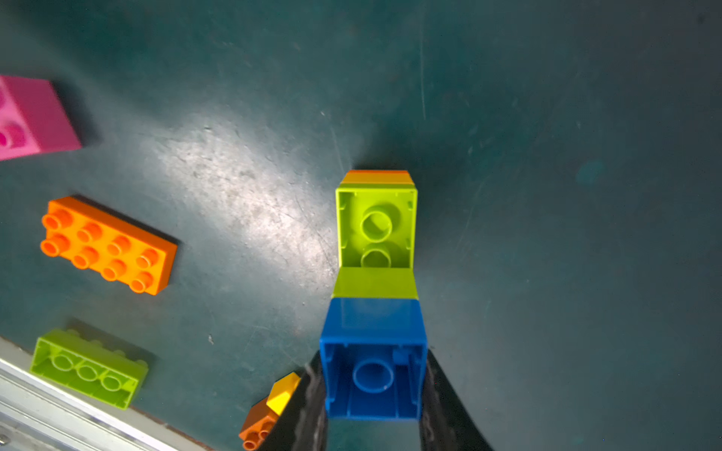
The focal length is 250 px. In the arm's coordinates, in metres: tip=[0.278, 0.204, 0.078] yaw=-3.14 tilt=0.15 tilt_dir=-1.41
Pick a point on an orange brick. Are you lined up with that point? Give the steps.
Orange brick: pixel (103, 245)
Spot straight below the gripper: (369, 364)
Offset right in the picture: about -0.158 m
Offset up in the picture: about 0.018 m
Picture right, in the arm's axes = (cos(yaw), sin(yaw)) = (cos(-3.14), sin(-3.14)) = (-1.000, -0.002)
Picture up, in the arm's axes = (-sin(yaw), cos(yaw)) = (0.002, -1.000)
Move = offset right * picture right + offset up * picture up = -0.158 * (-1.000, -0.002) + 0.018 * (0.002, -1.000) = (0.158, -0.018) m
New position = tip + move = (0.278, 0.204) + (0.158, -0.018) = (0.436, 0.186) m
Distance to move = sqrt(0.158^2 + (-0.018)^2) = 0.159 m
Lined up (within 0.02 m)? 0.159 >= 0.02, so no
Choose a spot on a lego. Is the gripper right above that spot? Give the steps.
Lego: pixel (71, 360)
Spot straight below the gripper: (369, 364)
Offset right in the picture: about -0.205 m
Offset up in the picture: about -0.063 m
Picture right, in the arm's axes = (cos(yaw), sin(yaw)) = (cos(-3.14), sin(-3.14)) = (-1.000, -0.002)
Picture up, in the arm's axes = (-sin(yaw), cos(yaw)) = (0.002, -1.000)
Move = offset right * picture right + offset up * picture up = -0.205 * (-1.000, -0.002) + (-0.063) * (0.002, -1.000) = (0.205, 0.063) m
New position = tip + move = (0.278, 0.204) + (0.205, 0.063) = (0.483, 0.267) m
Distance to move = sqrt(0.205^2 + 0.063^2) = 0.214 m
Lined up (within 0.02 m)? 0.214 >= 0.02, so no
